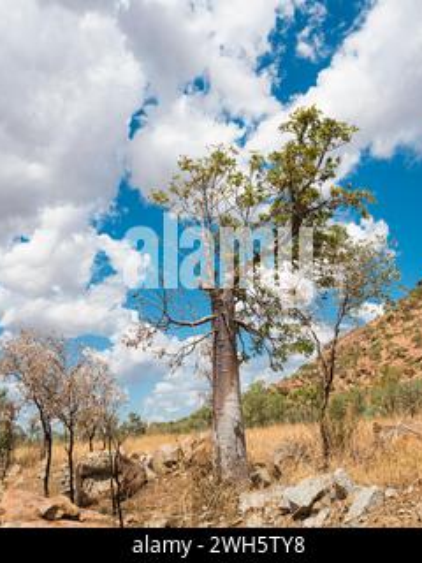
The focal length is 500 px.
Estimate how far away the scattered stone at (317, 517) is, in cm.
572.3
